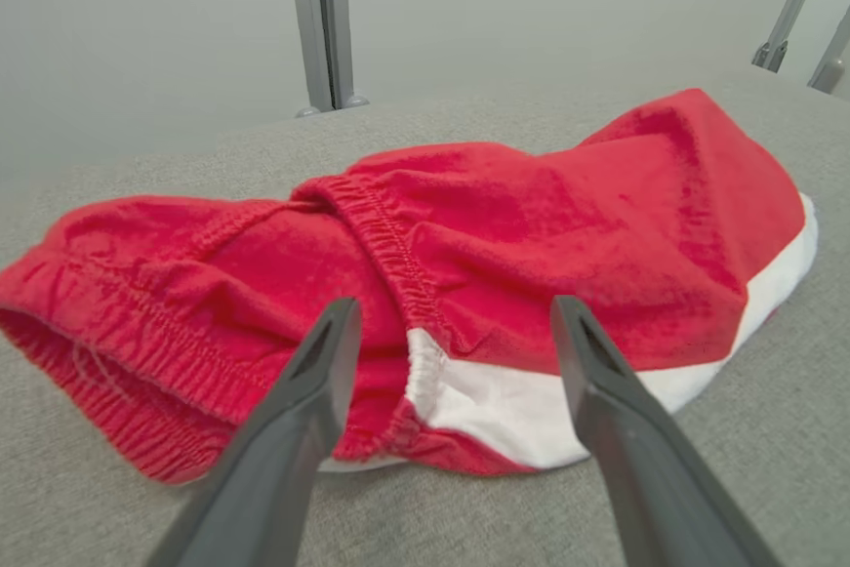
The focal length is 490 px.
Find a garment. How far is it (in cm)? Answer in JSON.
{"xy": [525, 226], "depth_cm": 17.4}
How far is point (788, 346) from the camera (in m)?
0.206
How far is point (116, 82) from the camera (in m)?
0.501
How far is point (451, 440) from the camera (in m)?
0.146
